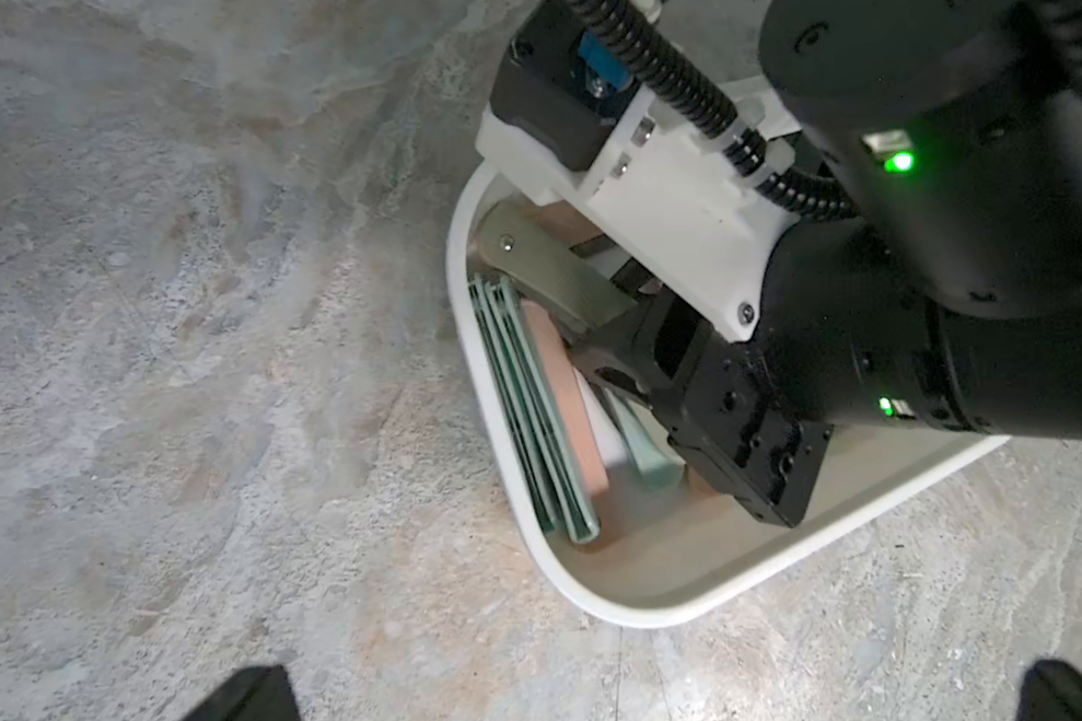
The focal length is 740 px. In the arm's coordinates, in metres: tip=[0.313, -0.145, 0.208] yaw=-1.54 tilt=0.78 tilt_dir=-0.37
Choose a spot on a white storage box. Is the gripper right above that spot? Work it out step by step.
White storage box: at (686, 550)
Spot straight below the gripper: (452, 549)
Gap right in the image: about 0.083 m
Gap up in the image: about -0.002 m
Image right, in the arm's axes = (cos(yaw), sin(yaw)) = (cos(-1.54), sin(-1.54)) = (0.031, -1.000)
Image up, in the arm's axes = (-sin(yaw), cos(yaw)) = (1.000, 0.031)
Move = gap right * image right + gap up * image up = 0.083 * (0.031, -1.000) + (-0.002) * (1.000, 0.031) = (0.001, -0.083) m
Goal = tip + move = (0.313, -0.145) + (0.001, -0.083) = (0.314, -0.228) m
Length of the move = sqrt(0.001^2 + (-0.083)^2) = 0.083 m
Lined up (within 0.02 m)? 0.083 >= 0.02, so no
